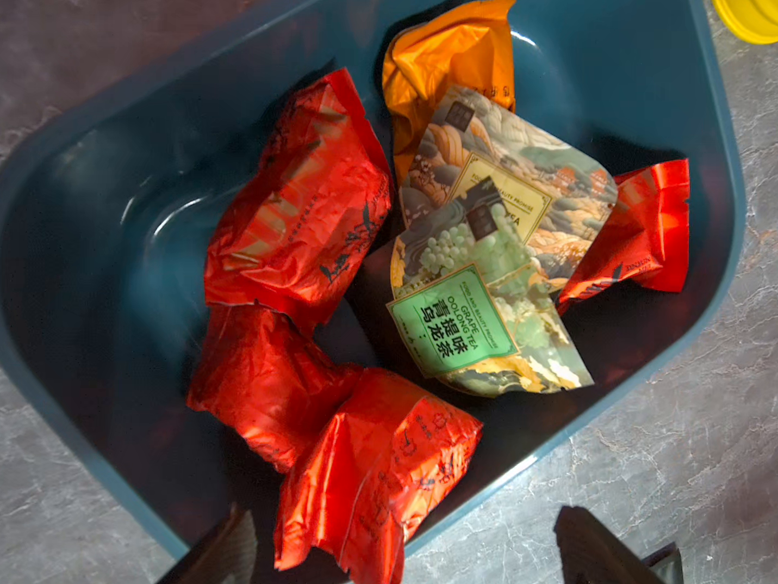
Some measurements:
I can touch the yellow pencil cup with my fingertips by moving 189 mm to the right, 134 mm up and 180 mm forward.
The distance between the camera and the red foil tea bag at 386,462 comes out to 117 mm.
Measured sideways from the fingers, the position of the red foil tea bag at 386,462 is 7 mm to the left.
